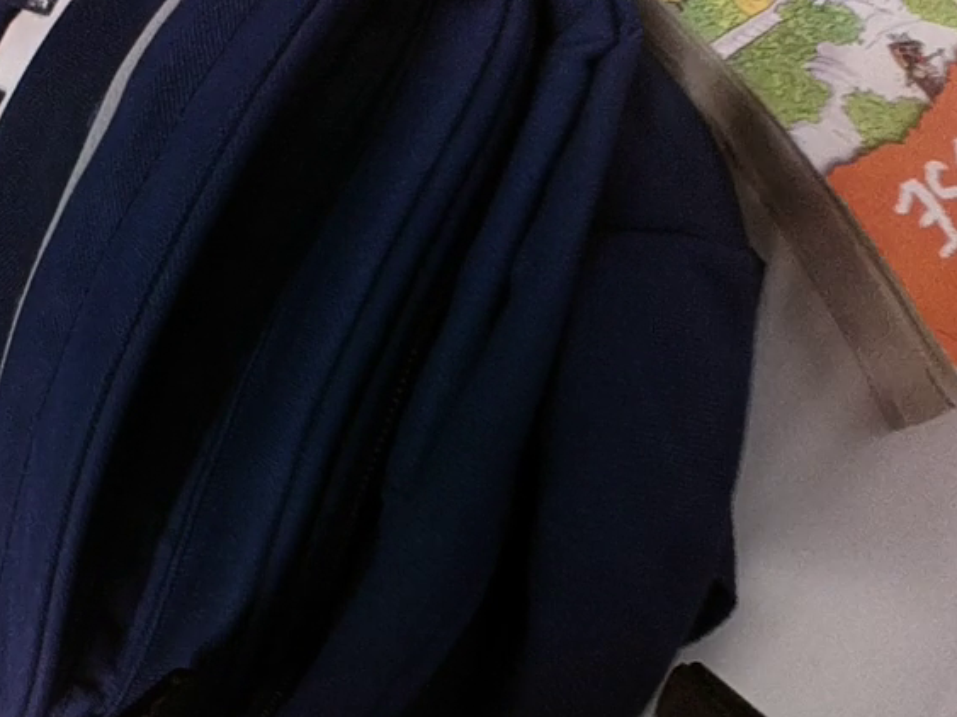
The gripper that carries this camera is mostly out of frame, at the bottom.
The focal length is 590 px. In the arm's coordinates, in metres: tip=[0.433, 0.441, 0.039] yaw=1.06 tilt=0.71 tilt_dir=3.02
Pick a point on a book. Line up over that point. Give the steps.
Book: pixel (901, 141)
Going straight down, the gripper lands at: (467, 687)
Gap right in the image ≈ 0.099 m
Gap up in the image ≈ 0.104 m
Image right, in the arm's axes = (cos(yaw), sin(yaw)) = (cos(1.06), sin(1.06)) = (0.489, 0.872)
Image up, in the arm's axes = (-sin(yaw), cos(yaw)) = (-0.872, 0.489)
Move = gap right × image right + gap up × image up = 0.099 × (0.489, 0.872) + 0.104 × (-0.872, 0.489) = (-0.042, 0.137) m
Target = tip + move = (0.433, 0.441) + (-0.042, 0.137) = (0.391, 0.578) m
Length of the move = √((-0.042)² + 0.137²) = 0.143 m
Lined up before moving (within 0.02 m)? 0.143 ≥ 0.02, so no
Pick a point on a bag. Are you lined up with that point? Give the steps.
Bag: pixel (339, 381)
Going straight down, the gripper lands at: (467, 687)
Gap right in the image ≈ -0.015 m
Gap up in the image ≈ 0.055 m
Image right, in the arm's axes = (cos(yaw), sin(yaw)) = (cos(1.06), sin(1.06)) = (0.489, 0.872)
Image up, in the arm's axes = (-sin(yaw), cos(yaw)) = (-0.872, 0.489)
Move = gap right × image right + gap up × image up = -0.015 × (0.489, 0.872) + 0.055 × (-0.872, 0.489) = (-0.055, 0.014) m
Target = tip + move = (0.433, 0.441) + (-0.055, 0.014) = (0.378, 0.455) m
Length of the move = √((-0.055)² + 0.014²) = 0.057 m
Lined up (within 0.02 m)? 0.057 ≥ 0.02, so no
